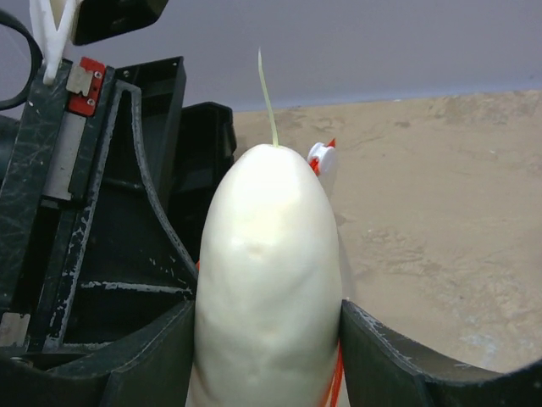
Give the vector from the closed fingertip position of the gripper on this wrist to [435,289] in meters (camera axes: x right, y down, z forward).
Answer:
(0.180, 0.055, 0.250)

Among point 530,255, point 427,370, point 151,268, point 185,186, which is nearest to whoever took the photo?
point 427,370

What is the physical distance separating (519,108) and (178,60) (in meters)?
0.50

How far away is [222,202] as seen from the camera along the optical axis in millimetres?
131

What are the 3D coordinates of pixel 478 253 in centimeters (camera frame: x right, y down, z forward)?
(23.6, 5.6, 41.2)

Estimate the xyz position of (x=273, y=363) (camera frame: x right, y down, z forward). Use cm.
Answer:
(0.1, 5.2, 12.0)

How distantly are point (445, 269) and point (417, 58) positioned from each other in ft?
1.20

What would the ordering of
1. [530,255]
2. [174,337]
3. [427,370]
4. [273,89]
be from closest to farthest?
[427,370] → [174,337] → [530,255] → [273,89]

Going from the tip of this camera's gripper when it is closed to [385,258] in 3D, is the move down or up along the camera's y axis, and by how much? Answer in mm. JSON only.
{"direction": "down", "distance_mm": 27}

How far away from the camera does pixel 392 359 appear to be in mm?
81

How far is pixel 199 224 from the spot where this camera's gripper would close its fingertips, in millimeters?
374

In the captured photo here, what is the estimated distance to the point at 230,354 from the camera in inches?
4.74

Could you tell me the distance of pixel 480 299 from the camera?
37.7 cm

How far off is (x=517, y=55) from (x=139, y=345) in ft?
2.25

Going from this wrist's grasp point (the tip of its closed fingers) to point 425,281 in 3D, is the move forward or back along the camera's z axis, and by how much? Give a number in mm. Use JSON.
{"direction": "forward", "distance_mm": 258}

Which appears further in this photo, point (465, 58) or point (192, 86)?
point (192, 86)

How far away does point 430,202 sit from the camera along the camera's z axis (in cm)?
47.3

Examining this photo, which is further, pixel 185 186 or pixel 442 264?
pixel 185 186

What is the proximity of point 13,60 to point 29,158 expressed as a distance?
78.7 cm

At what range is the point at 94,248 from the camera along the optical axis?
0.14 m

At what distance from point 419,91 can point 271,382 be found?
2.049 ft

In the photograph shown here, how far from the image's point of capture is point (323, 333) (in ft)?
0.42

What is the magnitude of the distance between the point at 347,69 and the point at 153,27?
34.6 cm

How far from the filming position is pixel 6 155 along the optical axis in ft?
0.39

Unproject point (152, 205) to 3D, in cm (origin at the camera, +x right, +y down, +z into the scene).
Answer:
(-4.8, 0.1, 15.0)

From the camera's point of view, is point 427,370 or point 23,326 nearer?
point 427,370

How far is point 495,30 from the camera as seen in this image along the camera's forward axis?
1.789ft
